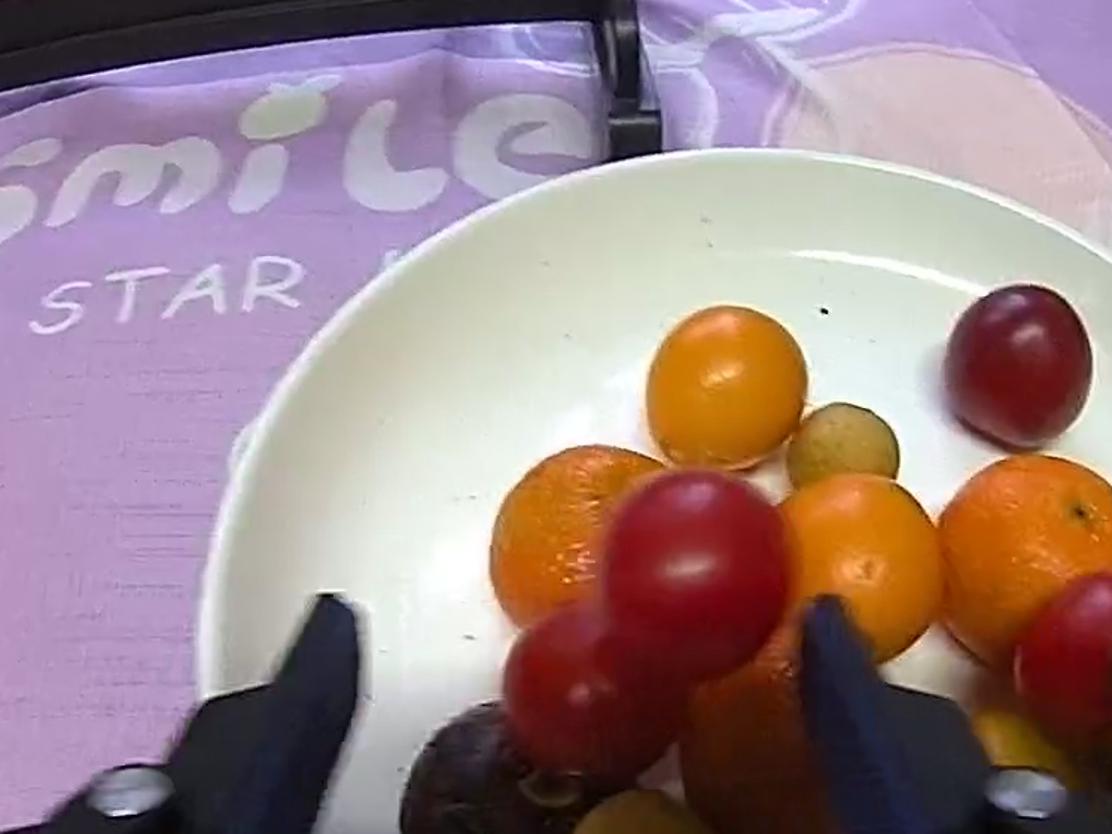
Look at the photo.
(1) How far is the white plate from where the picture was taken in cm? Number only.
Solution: 18.7
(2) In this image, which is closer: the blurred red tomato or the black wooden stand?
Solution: blurred red tomato
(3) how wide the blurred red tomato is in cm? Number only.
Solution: 2.5
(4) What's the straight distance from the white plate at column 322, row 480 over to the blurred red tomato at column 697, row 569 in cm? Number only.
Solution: 10.4
